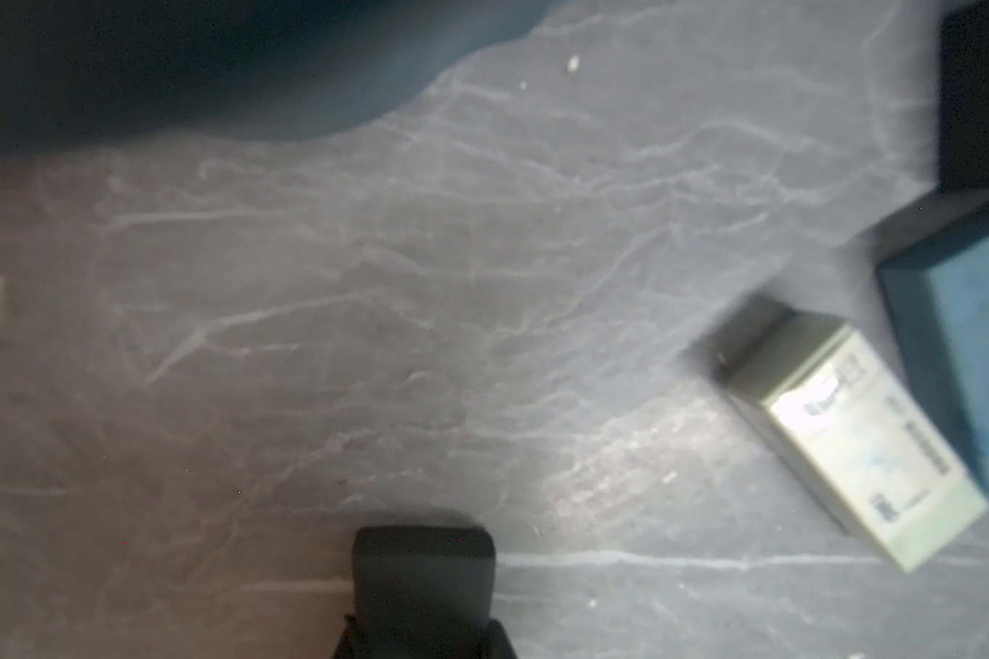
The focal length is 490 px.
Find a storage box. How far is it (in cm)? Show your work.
Location: (816, 390)
Opposite edges: (768, 335), (948, 541)
Span in the image = sqrt((948 - 768)^2 + (541 - 335)^2) = 274 px
Real span: about 4.4 cm
Depth = focal length * real span / span in the image = 490 * 4.4 / 274 = 7.9 cm
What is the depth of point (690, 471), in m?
0.090
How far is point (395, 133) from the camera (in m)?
0.077
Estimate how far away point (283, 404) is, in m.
0.087
